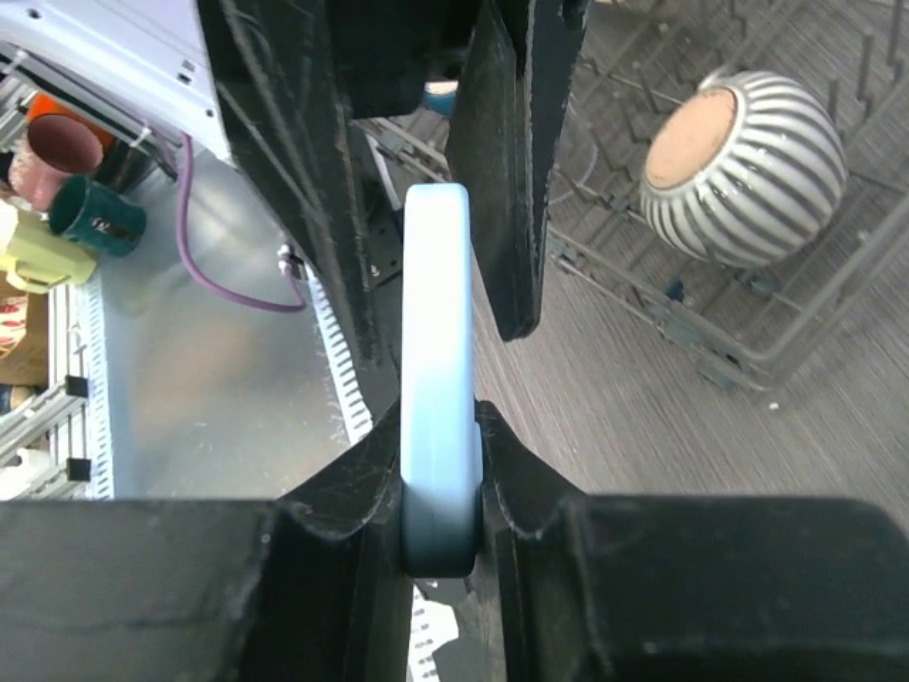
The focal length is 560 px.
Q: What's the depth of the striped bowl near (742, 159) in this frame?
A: 27.1 cm
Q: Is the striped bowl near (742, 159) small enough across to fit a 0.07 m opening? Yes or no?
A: no
